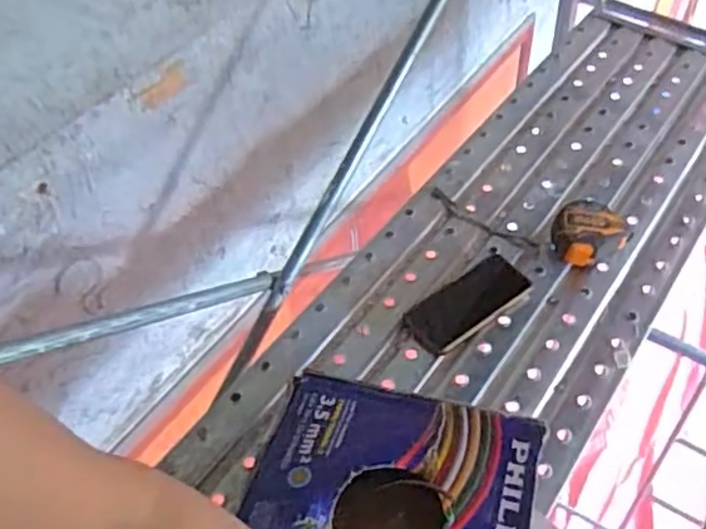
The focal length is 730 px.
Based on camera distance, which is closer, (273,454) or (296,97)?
(273,454)

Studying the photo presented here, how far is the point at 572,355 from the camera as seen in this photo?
849 millimetres

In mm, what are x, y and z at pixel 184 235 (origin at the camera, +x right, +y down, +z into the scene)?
(-242, -42, 1147)

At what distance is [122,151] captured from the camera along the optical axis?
974 millimetres

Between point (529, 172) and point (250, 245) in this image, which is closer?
point (529, 172)

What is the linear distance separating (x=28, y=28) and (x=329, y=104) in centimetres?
56.2

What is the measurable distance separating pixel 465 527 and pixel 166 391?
73.0 cm

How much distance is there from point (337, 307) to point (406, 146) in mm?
766

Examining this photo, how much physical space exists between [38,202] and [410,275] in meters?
0.438

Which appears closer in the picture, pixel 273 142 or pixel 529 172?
pixel 529 172

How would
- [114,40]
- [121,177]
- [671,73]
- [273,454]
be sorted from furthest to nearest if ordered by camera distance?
[671,73]
[121,177]
[114,40]
[273,454]

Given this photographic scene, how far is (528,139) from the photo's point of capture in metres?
1.110

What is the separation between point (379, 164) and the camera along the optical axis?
1.535 m

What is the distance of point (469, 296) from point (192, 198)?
1.474 feet

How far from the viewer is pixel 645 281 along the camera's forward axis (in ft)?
3.004

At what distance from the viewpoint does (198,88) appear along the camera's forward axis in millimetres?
1036

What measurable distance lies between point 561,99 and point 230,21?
51.6 cm

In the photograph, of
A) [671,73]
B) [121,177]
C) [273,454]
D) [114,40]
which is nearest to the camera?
[273,454]

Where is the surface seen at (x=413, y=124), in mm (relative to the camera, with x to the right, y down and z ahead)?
(137, -303, 1612)

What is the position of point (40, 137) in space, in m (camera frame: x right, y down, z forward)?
(-0.332, -0.136, 0.870)

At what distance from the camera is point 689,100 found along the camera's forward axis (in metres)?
1.140

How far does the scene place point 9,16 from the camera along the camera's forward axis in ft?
2.604

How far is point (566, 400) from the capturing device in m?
0.811
